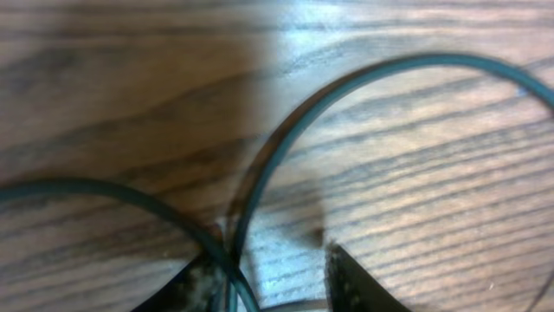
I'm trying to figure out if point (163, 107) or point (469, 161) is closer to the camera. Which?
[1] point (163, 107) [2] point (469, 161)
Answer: [1]
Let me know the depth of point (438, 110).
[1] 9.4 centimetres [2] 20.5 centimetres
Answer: [1]
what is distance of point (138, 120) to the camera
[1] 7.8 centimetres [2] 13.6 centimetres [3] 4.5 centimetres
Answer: [1]
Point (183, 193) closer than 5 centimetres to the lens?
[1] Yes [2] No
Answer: [2]
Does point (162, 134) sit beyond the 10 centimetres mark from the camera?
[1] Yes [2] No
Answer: [2]
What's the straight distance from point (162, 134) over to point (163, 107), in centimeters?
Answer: 0.8 centimetres
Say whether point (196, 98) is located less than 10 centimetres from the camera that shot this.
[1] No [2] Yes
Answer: [2]
